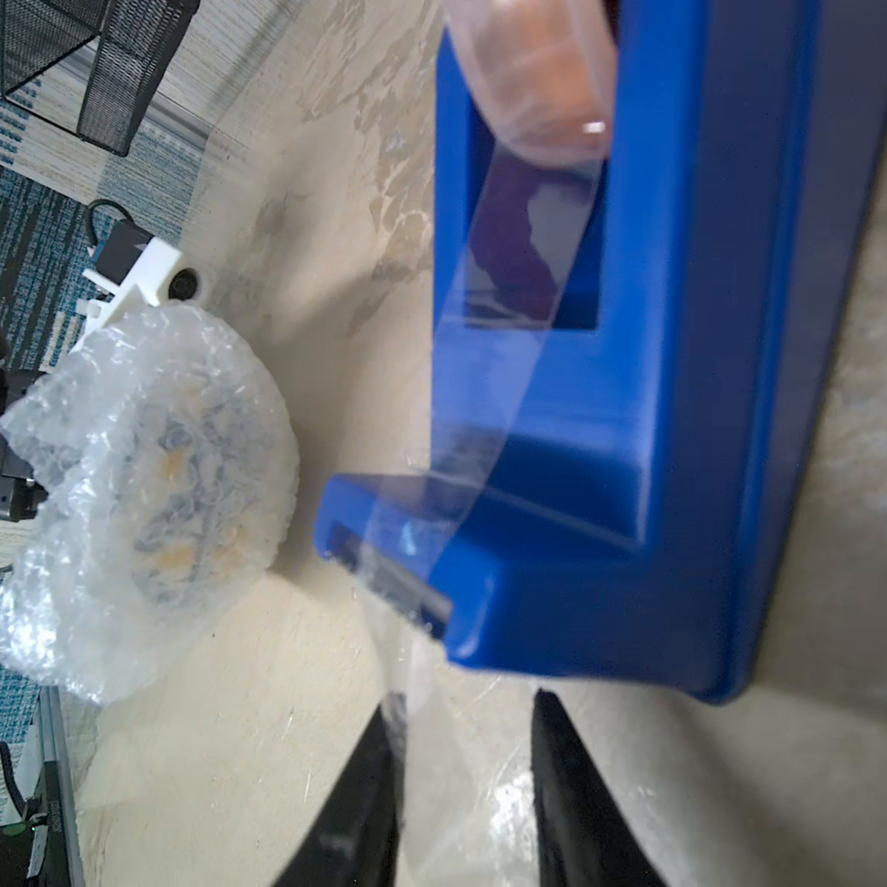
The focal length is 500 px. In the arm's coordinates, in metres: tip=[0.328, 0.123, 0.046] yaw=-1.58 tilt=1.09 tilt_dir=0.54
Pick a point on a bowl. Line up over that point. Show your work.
Bowl: at (195, 477)
Going straight down, the gripper lands at: (571, 713)
Error right in the picture ~ -0.112 m
Error up in the picture ~ 0.065 m
Picture right, in the arm's axes = (cos(yaw), sin(yaw)) = (cos(-1.58), sin(-1.58)) = (-0.009, -1.000)
Picture up, in the arm's axes = (-sin(yaw), cos(yaw)) = (1.000, -0.009)
Move = error right * picture right + error up * picture up = -0.112 * (-0.009, -1.000) + 0.065 * (1.000, -0.009) = (0.066, 0.111) m
Goal = tip + move = (0.328, 0.123) + (0.066, 0.111) = (0.394, 0.234) m
Length of the move = sqrt(0.066**2 + 0.111**2) = 0.129 m
Lined up already (within 0.02 m)? 0.129 >= 0.02, so no
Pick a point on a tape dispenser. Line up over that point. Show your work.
Tape dispenser: at (687, 383)
Going straight down, the gripper lands at: (571, 713)
Error right in the picture ~ 0.055 m
Error up in the picture ~ 0.043 m
Picture right, in the arm's axes = (cos(yaw), sin(yaw)) = (cos(-1.58), sin(-1.58)) = (-0.009, -1.000)
Picture up, in the arm's axes = (-sin(yaw), cos(yaw)) = (1.000, -0.009)
Move = error right * picture right + error up * picture up = 0.055 * (-0.009, -1.000) + 0.043 * (1.000, -0.009) = (0.043, -0.055) m
Goal = tip + move = (0.328, 0.123) + (0.043, -0.055) = (0.371, 0.068) m
Length of the move = sqrt(0.043**2 + (-0.055)**2) = 0.070 m
Lined up already (within 0.02 m)? 0.070 >= 0.02, so no
